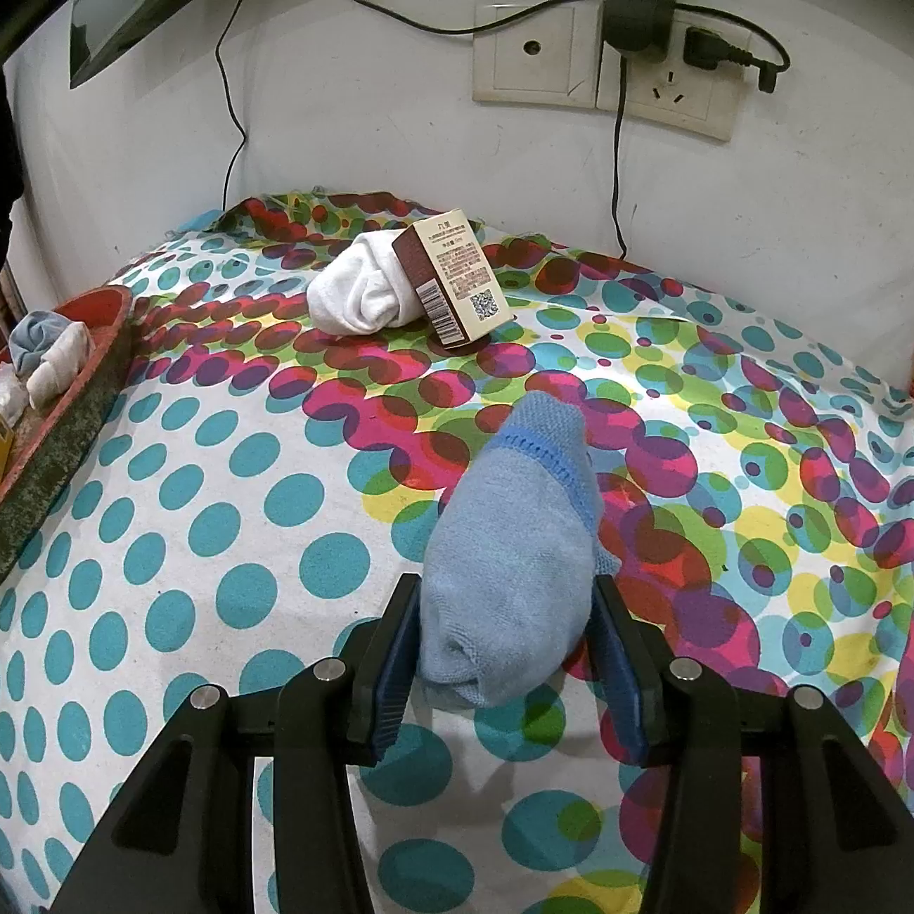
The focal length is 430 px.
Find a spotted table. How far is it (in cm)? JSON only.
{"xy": [226, 507], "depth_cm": 14.2}
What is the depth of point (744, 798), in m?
0.08
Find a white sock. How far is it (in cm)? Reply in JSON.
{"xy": [359, 289], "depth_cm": 18.9}
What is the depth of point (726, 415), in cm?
18.1
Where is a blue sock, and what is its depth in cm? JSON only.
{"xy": [514, 556], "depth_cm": 7.9}
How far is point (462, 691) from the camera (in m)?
0.07
